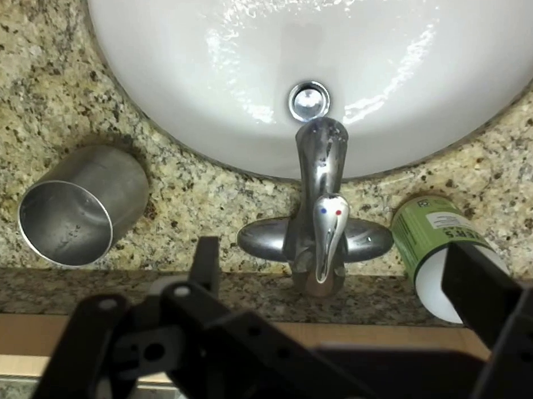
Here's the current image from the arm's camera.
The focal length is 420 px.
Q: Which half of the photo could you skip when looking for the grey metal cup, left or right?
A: Right
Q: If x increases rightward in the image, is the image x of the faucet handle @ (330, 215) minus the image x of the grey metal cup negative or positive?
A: Positive
